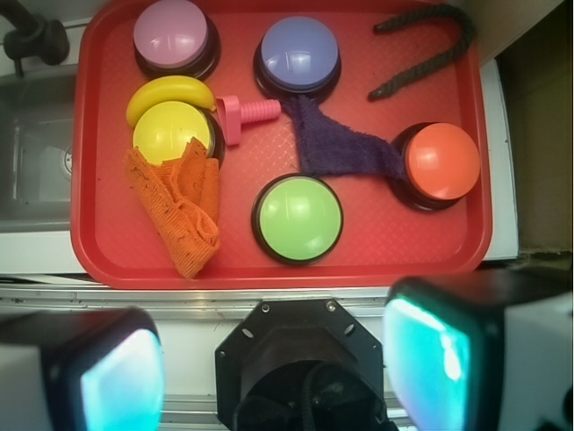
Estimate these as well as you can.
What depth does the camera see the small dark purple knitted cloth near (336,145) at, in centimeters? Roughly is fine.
28cm

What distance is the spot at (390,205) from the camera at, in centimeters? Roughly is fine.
29cm

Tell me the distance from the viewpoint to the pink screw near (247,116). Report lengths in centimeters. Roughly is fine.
27cm

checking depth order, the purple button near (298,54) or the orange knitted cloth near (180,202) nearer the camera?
the orange knitted cloth

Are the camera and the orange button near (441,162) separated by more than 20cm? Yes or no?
yes

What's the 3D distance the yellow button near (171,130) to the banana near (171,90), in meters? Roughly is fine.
0.04m

